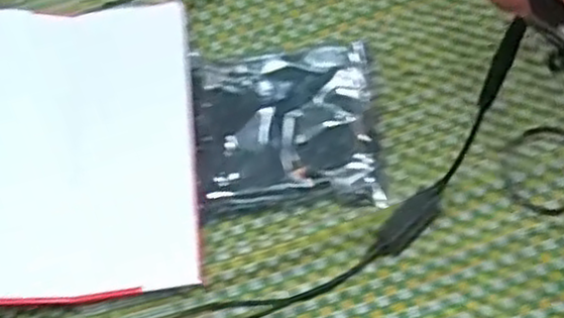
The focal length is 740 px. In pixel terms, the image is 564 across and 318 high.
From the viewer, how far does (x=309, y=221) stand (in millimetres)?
632

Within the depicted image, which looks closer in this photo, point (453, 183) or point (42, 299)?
point (42, 299)

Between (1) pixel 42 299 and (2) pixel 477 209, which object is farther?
(2) pixel 477 209

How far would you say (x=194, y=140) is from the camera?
0.626 meters

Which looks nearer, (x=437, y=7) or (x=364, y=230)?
(x=364, y=230)

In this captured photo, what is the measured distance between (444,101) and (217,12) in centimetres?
23.6

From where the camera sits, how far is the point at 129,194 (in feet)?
1.936

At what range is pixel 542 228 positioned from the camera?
2.045ft

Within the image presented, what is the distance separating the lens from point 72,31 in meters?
0.656

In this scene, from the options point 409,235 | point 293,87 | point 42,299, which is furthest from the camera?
point 293,87

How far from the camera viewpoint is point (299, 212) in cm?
64.0

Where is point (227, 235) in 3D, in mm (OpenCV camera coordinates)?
(-47, 66, 631)

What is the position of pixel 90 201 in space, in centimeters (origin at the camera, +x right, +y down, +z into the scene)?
(-15.1, 3.4, 58.6)

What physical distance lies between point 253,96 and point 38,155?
0.197 m

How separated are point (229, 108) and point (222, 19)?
108 millimetres

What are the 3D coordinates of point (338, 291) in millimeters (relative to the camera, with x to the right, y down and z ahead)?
(46, 109, 604)

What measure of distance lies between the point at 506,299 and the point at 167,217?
0.281 metres

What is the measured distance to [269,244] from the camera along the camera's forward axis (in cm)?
61.5

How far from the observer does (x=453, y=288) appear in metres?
0.602

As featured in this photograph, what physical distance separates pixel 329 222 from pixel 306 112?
0.355 ft

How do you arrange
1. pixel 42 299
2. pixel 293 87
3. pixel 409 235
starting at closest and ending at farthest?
pixel 42 299 → pixel 409 235 → pixel 293 87

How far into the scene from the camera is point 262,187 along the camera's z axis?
0.649 meters

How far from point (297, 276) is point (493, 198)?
7.11 inches
